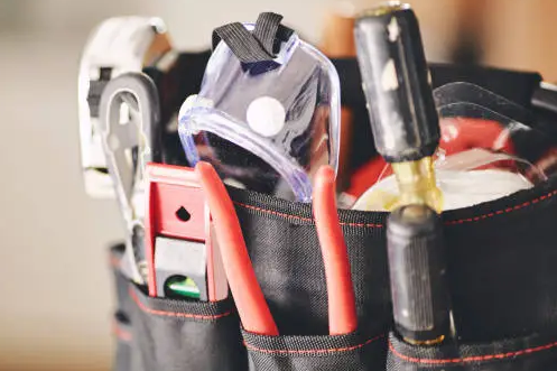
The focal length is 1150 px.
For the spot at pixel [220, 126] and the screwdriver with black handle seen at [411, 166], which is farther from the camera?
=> spot at pixel [220, 126]
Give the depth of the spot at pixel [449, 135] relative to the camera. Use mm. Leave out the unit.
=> 675
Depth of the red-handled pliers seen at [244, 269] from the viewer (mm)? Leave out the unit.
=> 590
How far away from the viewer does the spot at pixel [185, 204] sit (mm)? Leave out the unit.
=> 616
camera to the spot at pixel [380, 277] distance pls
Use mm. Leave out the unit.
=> 597
